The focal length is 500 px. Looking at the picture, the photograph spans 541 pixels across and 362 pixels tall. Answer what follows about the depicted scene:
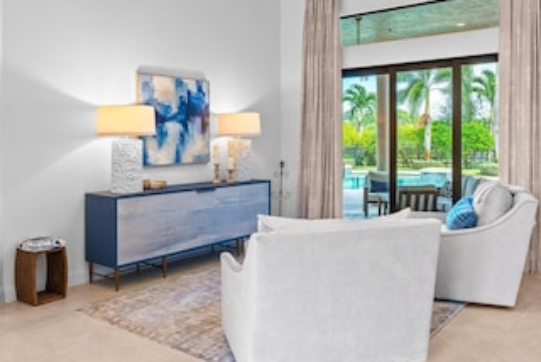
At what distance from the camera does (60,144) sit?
4448 mm

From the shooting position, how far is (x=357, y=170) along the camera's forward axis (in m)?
6.09

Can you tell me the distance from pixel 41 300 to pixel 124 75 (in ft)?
6.80

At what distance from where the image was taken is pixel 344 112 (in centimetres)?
608

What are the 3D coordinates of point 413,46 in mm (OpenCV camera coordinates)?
(1654, -1551, 5480)

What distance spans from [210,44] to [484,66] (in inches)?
119

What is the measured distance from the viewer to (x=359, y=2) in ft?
18.9

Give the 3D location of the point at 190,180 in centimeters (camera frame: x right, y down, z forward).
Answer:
(-84, -3, 553)

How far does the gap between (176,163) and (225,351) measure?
259 centimetres

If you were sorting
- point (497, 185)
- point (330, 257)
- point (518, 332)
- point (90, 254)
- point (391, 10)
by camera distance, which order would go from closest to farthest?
point (330, 257) < point (518, 332) < point (497, 185) < point (90, 254) < point (391, 10)

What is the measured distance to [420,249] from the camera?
2.57 m

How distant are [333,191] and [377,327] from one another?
343 centimetres

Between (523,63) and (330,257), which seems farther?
(523,63)

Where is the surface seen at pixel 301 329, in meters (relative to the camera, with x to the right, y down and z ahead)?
(0.17, 0.72, 2.52)

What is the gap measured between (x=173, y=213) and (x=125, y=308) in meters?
1.04

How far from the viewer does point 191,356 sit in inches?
122

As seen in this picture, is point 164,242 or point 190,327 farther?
point 164,242

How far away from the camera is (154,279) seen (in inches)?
186

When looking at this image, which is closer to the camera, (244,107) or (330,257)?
(330,257)

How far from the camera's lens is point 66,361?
3.13 metres

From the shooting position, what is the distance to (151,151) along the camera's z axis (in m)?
5.09

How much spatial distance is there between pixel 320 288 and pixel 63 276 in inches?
102

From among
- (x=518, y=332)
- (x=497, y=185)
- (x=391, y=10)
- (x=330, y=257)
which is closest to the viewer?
(x=330, y=257)
